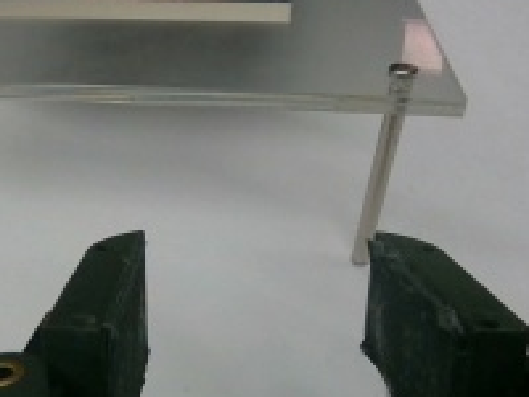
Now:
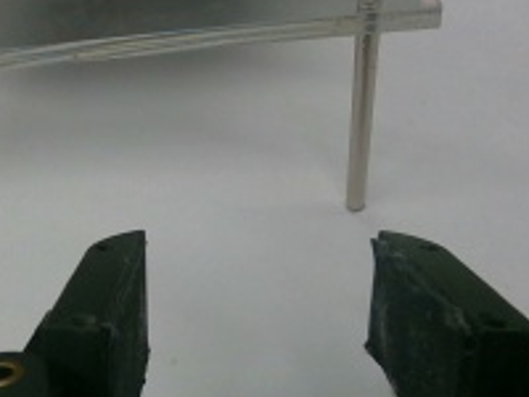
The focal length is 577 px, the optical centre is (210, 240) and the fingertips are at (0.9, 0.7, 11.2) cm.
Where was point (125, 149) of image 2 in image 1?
[138, 181]
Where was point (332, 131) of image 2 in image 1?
[343, 191]
